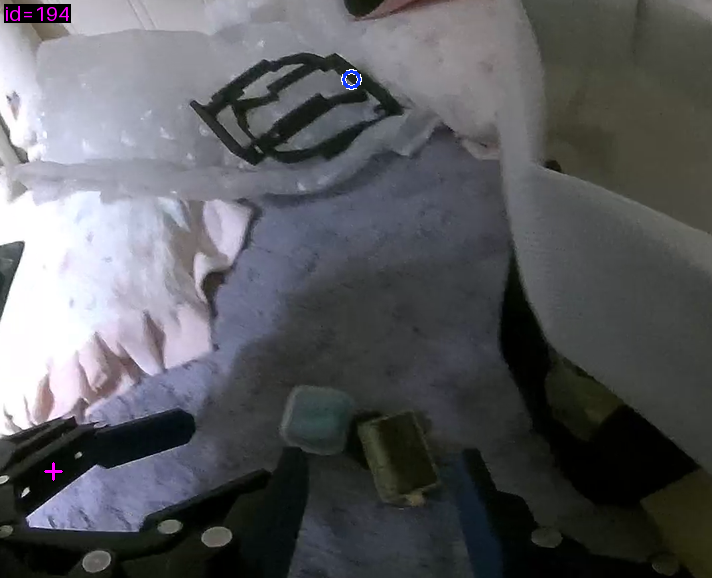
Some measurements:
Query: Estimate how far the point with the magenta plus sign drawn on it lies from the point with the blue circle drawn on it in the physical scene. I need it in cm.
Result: 38.5
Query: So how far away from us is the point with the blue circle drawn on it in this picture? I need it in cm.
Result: 36.7
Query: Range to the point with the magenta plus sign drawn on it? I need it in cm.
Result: 12.4
